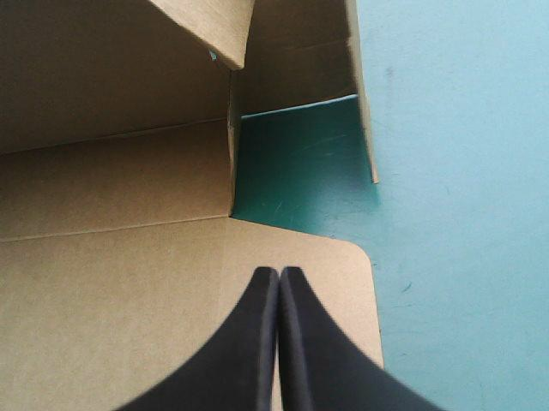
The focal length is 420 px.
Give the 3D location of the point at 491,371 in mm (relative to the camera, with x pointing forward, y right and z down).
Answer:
(222, 113, 96)

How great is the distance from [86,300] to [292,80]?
0.216 meters

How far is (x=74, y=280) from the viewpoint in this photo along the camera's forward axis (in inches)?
12.26

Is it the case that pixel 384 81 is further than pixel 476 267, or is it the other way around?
pixel 384 81

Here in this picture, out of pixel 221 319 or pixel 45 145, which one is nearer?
pixel 221 319

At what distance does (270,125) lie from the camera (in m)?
0.350

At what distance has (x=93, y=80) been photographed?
0.969ft

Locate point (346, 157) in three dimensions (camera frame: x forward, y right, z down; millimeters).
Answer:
(315, 55, -21)

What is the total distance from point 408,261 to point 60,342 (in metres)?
0.235

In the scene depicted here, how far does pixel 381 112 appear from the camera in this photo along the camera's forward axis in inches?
13.02

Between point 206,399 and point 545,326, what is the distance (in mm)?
230

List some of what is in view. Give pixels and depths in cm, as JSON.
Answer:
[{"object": "point", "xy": [280, 279], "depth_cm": 10.9}]

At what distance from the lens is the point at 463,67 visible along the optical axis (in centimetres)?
33.6

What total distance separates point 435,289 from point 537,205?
0.276ft

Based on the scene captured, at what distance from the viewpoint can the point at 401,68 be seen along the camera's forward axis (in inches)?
13.77

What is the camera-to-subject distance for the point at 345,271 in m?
0.268

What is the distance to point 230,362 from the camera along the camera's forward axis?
0.239ft
